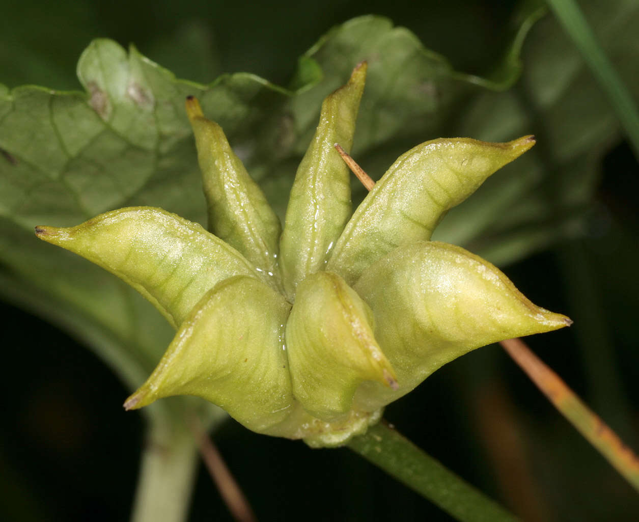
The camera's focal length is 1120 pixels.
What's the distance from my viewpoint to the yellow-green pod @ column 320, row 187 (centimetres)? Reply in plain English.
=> Looks like 5.3 cm.
